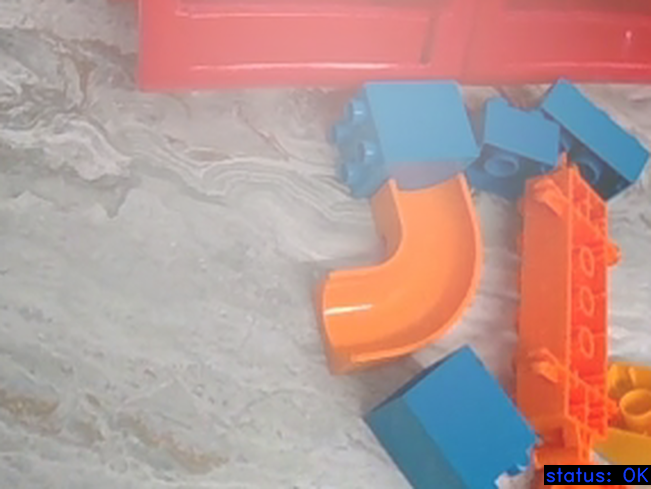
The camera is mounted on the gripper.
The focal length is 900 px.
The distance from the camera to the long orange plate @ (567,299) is 31 cm.
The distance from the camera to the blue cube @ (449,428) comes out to 28 cm.
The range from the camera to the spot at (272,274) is 31 cm.
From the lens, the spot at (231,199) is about 32 cm away.
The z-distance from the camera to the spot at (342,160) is 33 cm.
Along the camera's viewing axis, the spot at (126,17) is 33 cm out.
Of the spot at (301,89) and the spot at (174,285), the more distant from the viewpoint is the spot at (301,89).
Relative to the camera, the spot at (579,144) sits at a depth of 34 cm.
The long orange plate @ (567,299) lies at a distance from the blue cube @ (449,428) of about 7 cm.
